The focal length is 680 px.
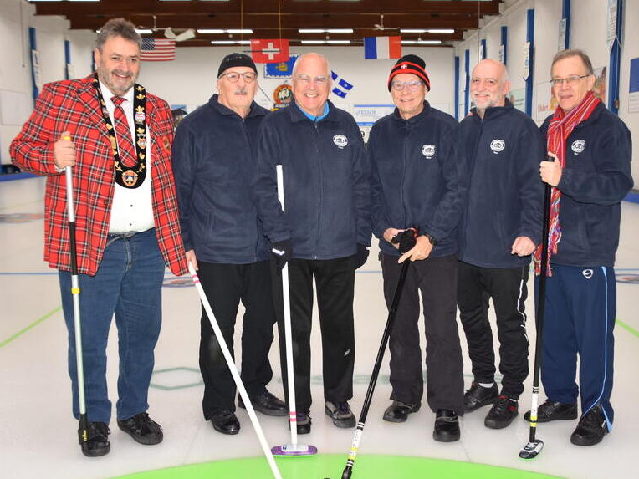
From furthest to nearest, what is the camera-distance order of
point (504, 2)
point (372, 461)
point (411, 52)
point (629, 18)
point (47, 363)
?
point (411, 52) → point (504, 2) → point (629, 18) → point (47, 363) → point (372, 461)

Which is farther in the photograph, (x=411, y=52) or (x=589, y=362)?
(x=411, y=52)

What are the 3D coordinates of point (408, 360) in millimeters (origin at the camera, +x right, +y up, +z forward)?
(417, -568, 3184)

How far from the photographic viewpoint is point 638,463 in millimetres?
2686

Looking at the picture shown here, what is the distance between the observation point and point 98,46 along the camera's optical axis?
2677mm

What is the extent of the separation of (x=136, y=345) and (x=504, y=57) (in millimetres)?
20399

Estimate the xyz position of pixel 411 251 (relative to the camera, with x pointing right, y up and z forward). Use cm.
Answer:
(39, -5, 285)

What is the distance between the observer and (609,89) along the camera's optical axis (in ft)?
45.0

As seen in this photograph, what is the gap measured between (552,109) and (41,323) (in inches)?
551

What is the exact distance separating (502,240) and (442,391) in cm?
72

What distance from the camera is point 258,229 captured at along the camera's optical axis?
310 centimetres

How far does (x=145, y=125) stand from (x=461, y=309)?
1669mm

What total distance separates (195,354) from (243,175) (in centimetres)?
160

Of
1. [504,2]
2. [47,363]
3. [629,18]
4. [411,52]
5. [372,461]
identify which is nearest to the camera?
[372,461]

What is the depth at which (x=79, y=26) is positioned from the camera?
24.3 meters

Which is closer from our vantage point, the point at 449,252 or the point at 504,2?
the point at 449,252

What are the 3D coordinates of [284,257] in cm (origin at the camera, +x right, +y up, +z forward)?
(-14, -8, 285)

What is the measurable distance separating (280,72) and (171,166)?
19.4 metres

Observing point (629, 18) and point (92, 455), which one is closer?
point (92, 455)

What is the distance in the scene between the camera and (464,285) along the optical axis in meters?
3.17

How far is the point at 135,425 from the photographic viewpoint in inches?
118

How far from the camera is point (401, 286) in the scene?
288 cm

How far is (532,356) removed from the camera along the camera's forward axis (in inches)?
159
